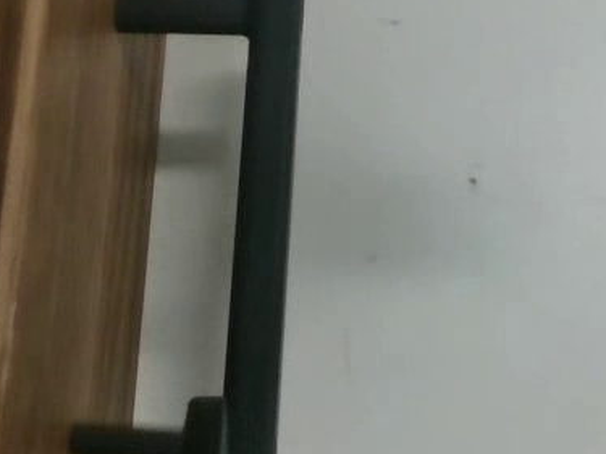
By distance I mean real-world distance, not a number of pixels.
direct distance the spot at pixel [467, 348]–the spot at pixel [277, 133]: 4.0 inches
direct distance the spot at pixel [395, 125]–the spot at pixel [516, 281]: 2.8 inches
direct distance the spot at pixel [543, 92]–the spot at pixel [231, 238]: 4.8 inches
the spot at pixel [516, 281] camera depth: 13.3 inches
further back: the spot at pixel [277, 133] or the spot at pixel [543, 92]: the spot at pixel [543, 92]
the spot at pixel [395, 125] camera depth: 14.1 inches
